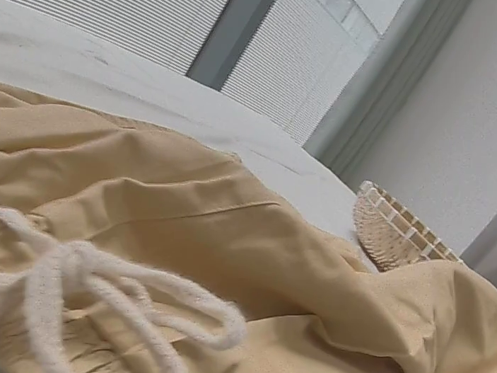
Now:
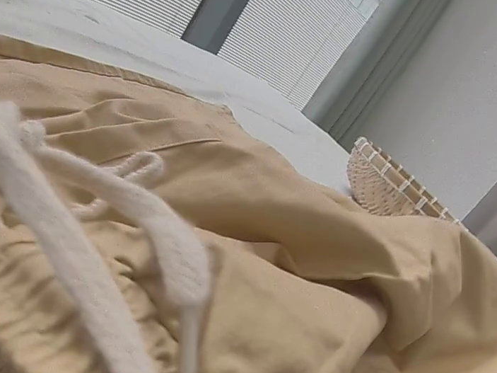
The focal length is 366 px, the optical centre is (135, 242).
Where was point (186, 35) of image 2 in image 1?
[190, 71]
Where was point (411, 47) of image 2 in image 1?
[410, 80]
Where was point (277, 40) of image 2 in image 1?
[279, 76]
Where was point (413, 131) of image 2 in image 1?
[413, 164]
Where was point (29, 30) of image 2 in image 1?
[42, 76]
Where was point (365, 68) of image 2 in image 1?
[365, 102]
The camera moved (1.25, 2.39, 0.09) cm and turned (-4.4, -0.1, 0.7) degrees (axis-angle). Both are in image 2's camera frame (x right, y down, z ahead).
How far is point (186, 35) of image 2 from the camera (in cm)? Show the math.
Match in image 1: (190, 71)
Lens distortion: too large to triangulate
Depth ≈ 133.1 cm
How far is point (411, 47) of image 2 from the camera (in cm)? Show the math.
Match in image 1: (410, 80)
Lens distortion: too large to triangulate
Depth ≈ 147.5 cm
